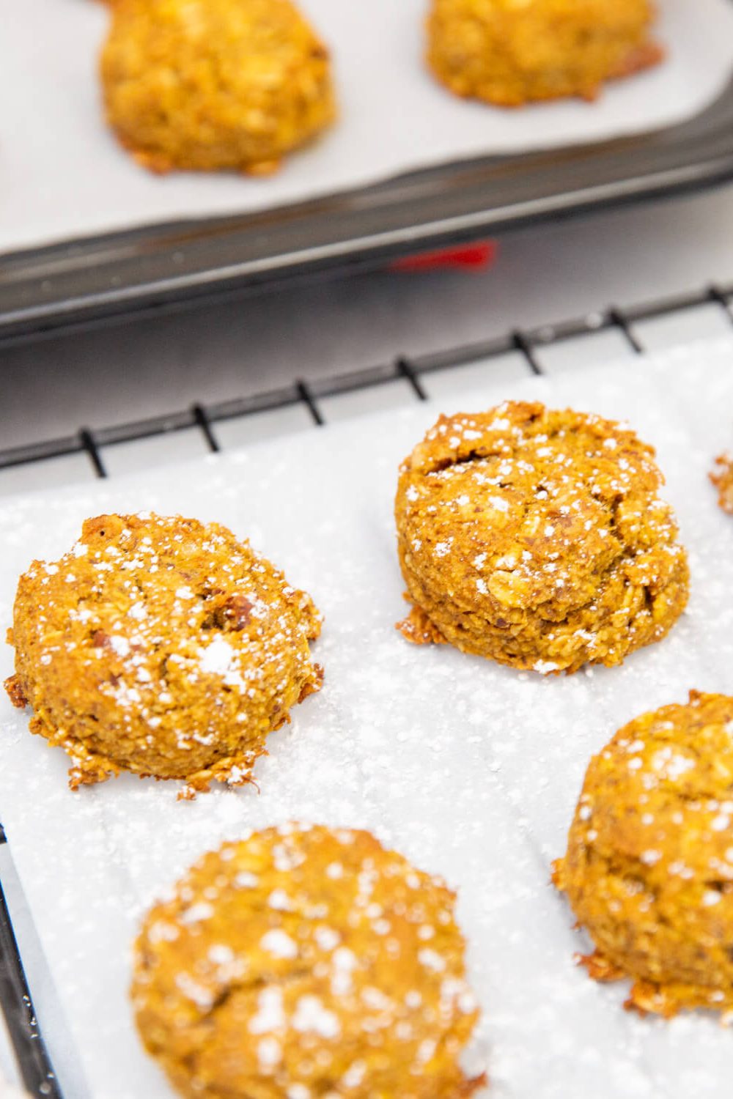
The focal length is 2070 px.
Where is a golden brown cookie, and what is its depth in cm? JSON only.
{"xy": [536, 538], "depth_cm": 37.0}
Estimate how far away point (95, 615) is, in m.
0.361
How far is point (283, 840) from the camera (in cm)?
33.7
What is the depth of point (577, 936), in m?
0.351
